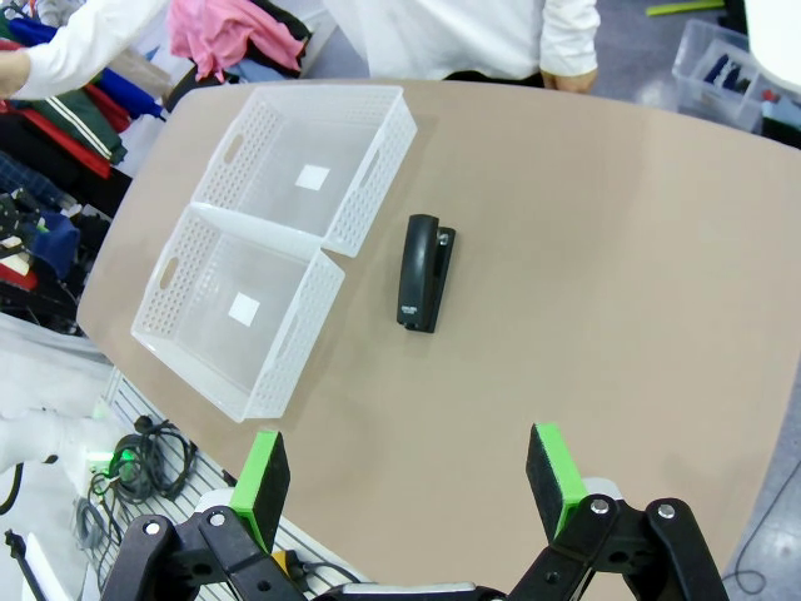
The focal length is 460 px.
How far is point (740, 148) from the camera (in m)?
0.376
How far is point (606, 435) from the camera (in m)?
0.371
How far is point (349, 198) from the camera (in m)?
0.488
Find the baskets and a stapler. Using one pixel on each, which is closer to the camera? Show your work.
Baskets: at (202, 339), depth ≈ 62.7 cm
Stapler: at (422, 271), depth ≈ 44.7 cm
Depths: 44.7 < 62.7
Answer: stapler
